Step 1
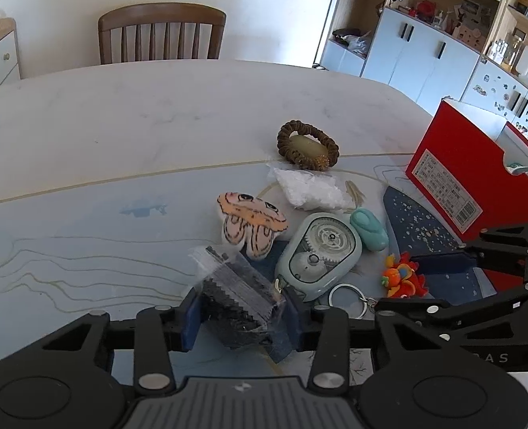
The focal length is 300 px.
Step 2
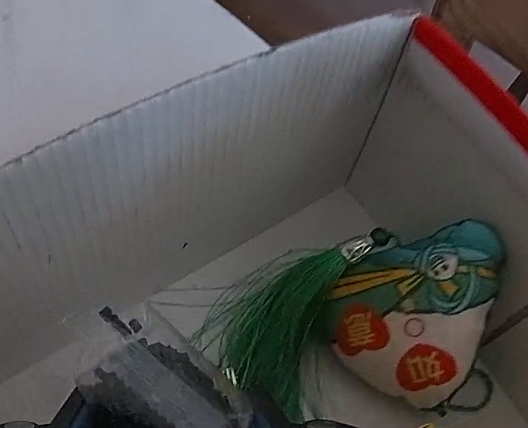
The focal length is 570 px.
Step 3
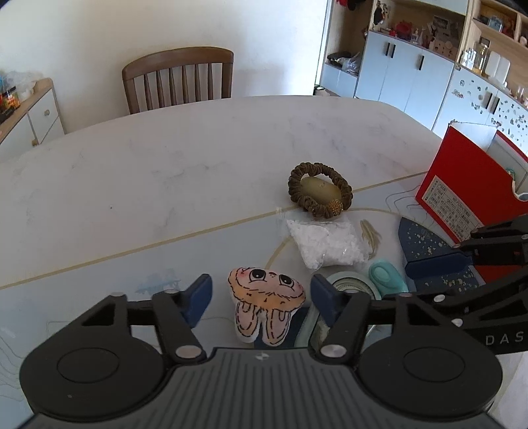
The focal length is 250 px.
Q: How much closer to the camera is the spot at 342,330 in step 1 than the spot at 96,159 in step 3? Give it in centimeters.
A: 19.5 centimeters.
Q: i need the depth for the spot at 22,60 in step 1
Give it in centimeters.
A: 70.5 centimeters.
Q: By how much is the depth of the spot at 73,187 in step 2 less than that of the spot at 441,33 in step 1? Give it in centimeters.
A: 147.4 centimeters.
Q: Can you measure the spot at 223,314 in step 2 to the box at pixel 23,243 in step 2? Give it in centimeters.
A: 10.0 centimeters.
